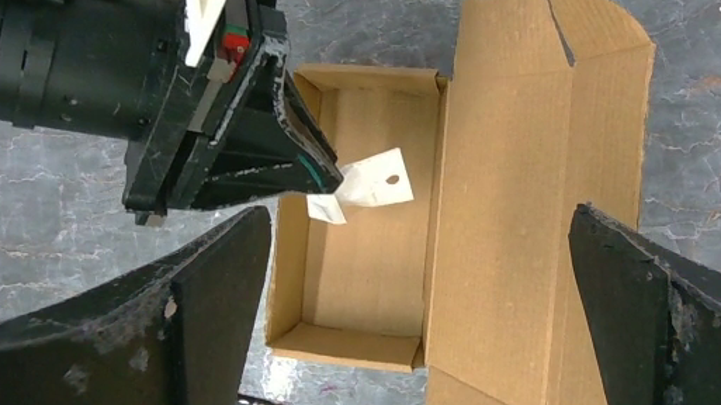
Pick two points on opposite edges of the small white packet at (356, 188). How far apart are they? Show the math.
Real span ≈ 2.3 cm
Edges: (349, 165), (362, 205)
Span in the image = √((362 - 349)² + (205 - 165)²) = 42 px
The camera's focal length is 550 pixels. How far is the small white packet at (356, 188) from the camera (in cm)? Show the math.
Depth = focal length · real span / span in the image = 550 · 2.3 / 42 = 30.1 cm
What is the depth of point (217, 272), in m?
0.113
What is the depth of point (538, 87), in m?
0.278
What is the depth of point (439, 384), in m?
0.316
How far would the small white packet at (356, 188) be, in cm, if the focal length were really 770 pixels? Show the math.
Depth = focal length · real span / span in the image = 770 · 2.3 / 42 = 42.2 cm
